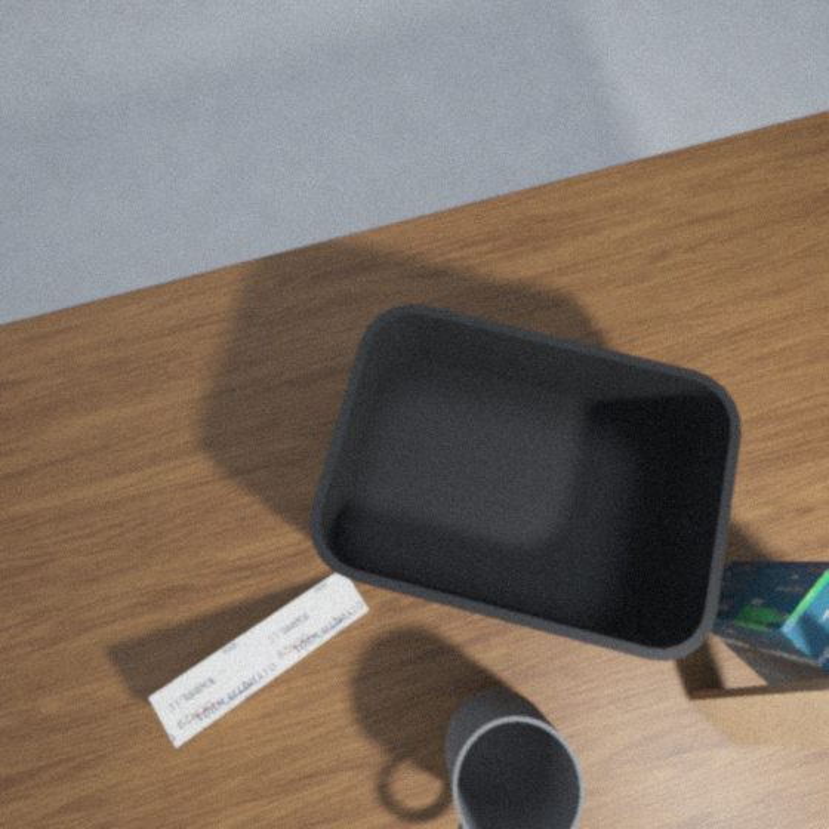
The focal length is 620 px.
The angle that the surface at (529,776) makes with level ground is 0 deg.
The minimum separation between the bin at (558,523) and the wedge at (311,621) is 0.4 cm.
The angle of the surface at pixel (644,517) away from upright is 90 deg.
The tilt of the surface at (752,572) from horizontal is 90 deg.
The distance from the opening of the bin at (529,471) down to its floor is 11.1 cm.
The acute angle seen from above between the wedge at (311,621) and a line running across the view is 34 deg.
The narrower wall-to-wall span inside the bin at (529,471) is 19.4 cm.
